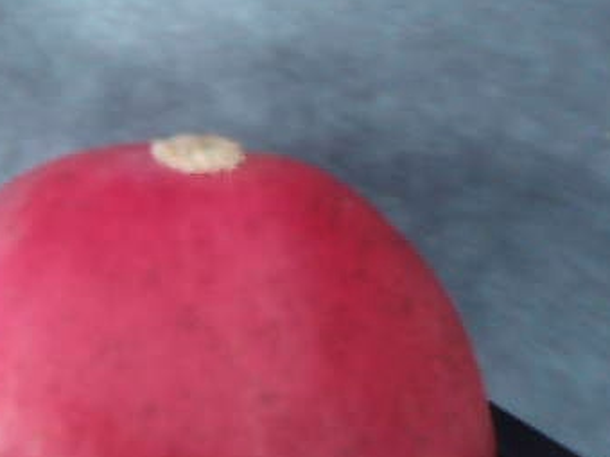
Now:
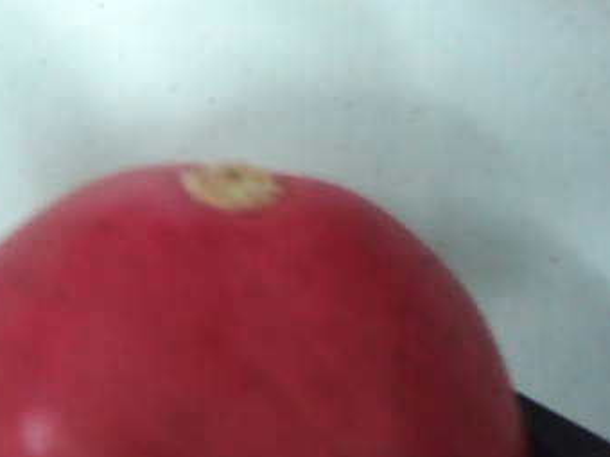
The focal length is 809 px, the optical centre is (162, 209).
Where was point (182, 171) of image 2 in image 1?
moved
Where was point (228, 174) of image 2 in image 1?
moved
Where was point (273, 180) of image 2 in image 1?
moved
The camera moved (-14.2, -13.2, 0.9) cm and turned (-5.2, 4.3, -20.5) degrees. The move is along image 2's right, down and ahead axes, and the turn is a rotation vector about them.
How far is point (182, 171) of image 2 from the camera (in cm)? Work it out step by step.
Same point in image 1: it moved, so can't triangulate
Depth by eye: about 9.7 cm
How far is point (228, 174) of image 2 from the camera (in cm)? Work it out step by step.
Same point in image 1: it moved, so can't triangulate
Depth by eye: about 9.4 cm
